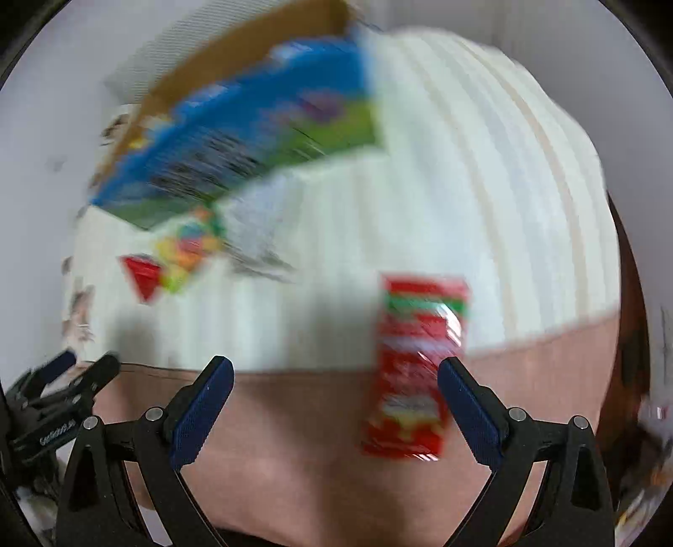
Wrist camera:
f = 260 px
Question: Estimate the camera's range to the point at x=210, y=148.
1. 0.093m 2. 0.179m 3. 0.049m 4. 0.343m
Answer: 2. 0.179m

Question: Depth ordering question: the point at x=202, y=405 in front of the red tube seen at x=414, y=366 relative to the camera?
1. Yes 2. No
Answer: 1. Yes

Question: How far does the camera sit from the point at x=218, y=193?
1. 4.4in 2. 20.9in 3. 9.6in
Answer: 3. 9.6in

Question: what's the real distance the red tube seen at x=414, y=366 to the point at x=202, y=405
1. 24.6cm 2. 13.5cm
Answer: 2. 13.5cm

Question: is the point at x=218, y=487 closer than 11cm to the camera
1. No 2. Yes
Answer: 1. No

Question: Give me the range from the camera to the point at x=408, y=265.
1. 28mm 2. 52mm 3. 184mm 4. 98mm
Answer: 3. 184mm

